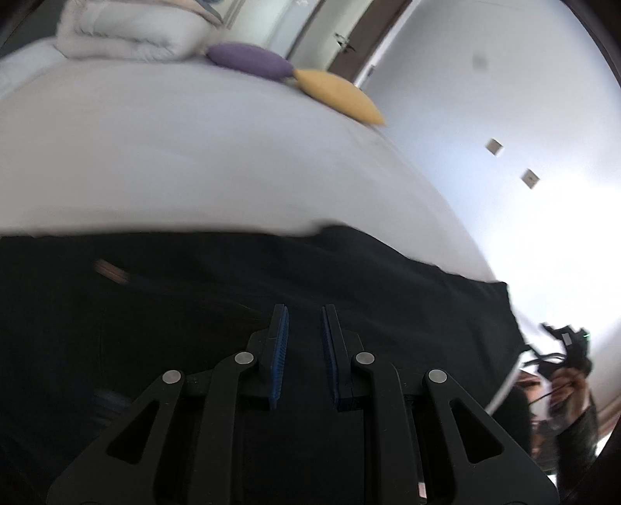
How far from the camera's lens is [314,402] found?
160 mm

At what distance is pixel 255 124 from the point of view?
0.439 m

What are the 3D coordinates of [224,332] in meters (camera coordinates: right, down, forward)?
(-0.059, 0.059, 0.160)

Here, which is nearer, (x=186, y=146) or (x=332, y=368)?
(x=332, y=368)

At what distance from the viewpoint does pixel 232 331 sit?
0.163 metres

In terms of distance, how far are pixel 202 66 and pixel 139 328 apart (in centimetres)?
95.0

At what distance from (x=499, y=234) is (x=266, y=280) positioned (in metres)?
1.451

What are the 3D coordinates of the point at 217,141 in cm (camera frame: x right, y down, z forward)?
(-13.9, -17.4, 33.1)

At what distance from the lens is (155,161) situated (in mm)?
239

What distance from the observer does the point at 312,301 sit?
21.5cm

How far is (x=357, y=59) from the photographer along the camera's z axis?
76.55 inches

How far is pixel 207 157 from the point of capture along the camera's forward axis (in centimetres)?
29.0

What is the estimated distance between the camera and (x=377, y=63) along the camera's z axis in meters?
2.184

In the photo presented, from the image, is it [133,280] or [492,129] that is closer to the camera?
[133,280]

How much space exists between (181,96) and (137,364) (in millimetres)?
531

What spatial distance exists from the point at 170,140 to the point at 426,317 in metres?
0.431

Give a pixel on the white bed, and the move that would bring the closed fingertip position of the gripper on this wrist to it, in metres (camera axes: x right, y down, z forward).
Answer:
(194, 155), offset (-0.149, -0.163, 0.149)

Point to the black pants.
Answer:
(248, 295)

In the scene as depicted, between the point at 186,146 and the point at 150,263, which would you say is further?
the point at 186,146

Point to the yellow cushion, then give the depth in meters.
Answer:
[342,97], 0.813 meters
